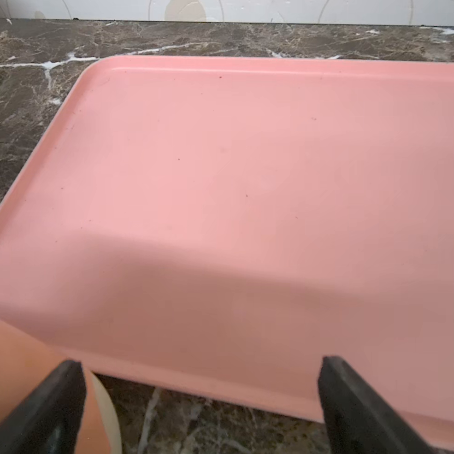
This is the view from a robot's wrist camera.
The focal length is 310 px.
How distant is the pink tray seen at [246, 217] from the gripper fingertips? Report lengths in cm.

13.2 centimeters.

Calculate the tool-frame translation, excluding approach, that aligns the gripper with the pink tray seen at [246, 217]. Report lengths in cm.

Right: 3.4 centimeters and down: 2.2 centimeters.

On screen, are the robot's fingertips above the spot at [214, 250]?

No.

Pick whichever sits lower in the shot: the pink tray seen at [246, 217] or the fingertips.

The fingertips.

